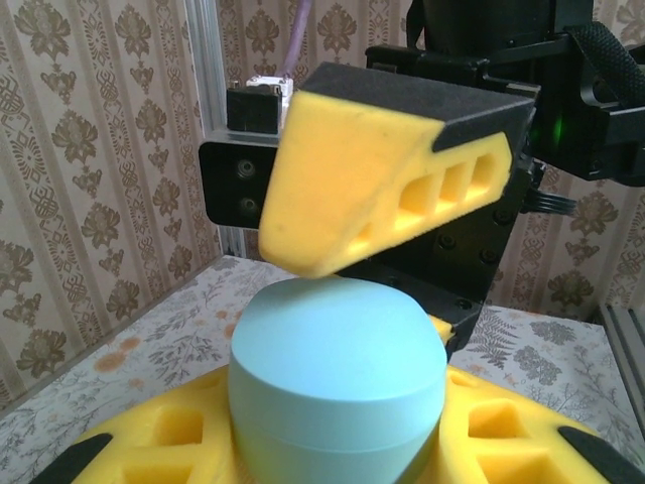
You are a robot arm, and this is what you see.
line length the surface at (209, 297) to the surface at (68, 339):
0.219 metres
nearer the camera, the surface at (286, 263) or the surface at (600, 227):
The surface at (286, 263)
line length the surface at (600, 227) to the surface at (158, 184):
0.737 metres
